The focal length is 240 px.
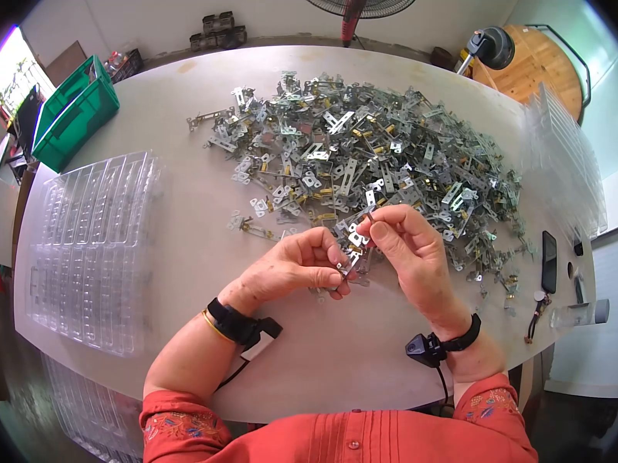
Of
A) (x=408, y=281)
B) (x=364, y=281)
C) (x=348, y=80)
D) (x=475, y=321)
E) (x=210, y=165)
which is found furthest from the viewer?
(x=348, y=80)

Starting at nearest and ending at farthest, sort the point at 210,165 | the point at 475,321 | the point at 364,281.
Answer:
1. the point at 475,321
2. the point at 364,281
3. the point at 210,165

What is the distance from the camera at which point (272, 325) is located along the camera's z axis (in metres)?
0.31

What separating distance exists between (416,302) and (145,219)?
0.41 meters

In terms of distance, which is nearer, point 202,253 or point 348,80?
point 202,253

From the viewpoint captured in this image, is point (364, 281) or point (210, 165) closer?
point (364, 281)

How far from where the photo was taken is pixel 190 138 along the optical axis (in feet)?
1.44

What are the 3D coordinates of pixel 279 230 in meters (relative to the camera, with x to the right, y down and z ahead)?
(-0.048, -0.002, 0.383)

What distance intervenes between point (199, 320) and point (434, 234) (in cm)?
30.5

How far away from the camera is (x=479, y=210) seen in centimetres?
39.6

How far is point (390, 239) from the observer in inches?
9.02

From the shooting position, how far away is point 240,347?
29.1 cm

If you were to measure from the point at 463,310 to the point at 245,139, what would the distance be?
0.45 metres

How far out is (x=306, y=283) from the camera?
276 mm

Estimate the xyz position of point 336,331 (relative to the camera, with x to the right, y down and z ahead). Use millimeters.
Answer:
(41, 149, 331)

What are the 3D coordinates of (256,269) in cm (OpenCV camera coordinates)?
(-6.6, 4.7, 28.9)

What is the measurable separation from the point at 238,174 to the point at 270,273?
19.6 centimetres

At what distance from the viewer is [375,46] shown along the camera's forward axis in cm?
179.2

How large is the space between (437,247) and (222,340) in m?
0.28

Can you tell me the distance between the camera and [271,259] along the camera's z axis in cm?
29.0

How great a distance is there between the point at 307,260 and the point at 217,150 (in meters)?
0.29

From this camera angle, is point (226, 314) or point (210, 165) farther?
point (210, 165)

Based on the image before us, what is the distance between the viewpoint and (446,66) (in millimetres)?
1984
